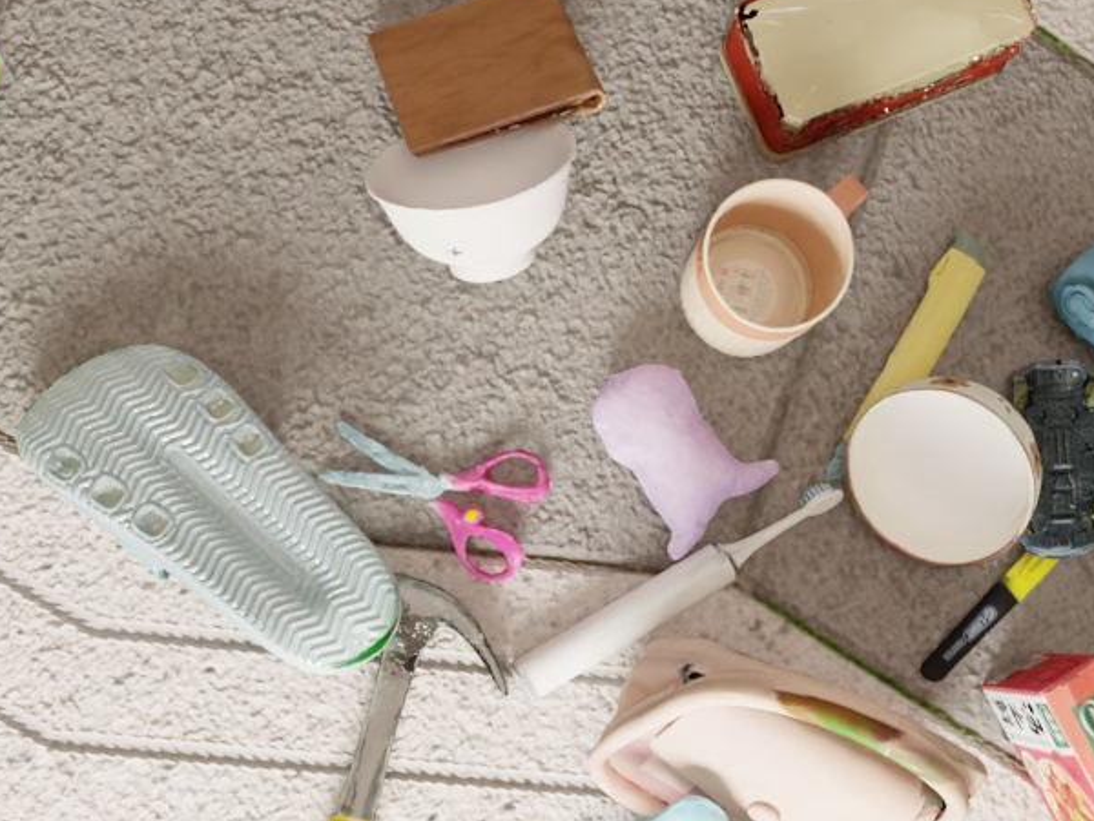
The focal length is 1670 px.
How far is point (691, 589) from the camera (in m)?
0.96
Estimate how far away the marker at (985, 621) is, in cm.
100.9
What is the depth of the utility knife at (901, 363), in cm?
100.4
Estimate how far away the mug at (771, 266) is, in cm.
94.8
